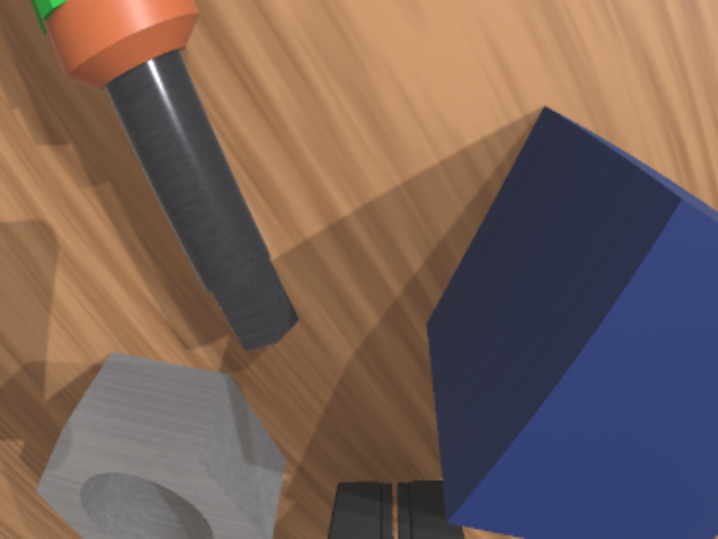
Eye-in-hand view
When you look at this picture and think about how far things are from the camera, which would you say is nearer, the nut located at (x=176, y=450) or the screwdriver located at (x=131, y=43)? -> The screwdriver
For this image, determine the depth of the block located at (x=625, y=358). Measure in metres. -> Approx. 0.038 m
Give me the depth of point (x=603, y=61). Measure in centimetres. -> Approx. 6.1 cm
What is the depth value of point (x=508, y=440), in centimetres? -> Approx. 4.3 cm
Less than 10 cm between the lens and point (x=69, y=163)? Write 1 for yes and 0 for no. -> 1
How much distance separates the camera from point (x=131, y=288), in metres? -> Approx. 0.081 m
